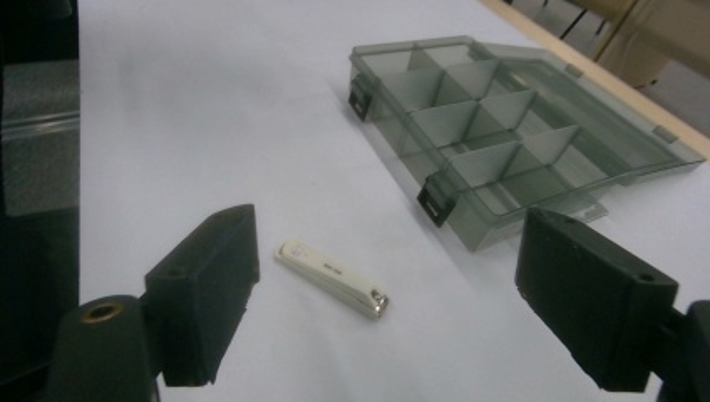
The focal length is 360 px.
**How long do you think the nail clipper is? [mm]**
69 millimeters.

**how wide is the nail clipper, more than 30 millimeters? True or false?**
False.

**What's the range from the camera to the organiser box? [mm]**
261 millimeters.

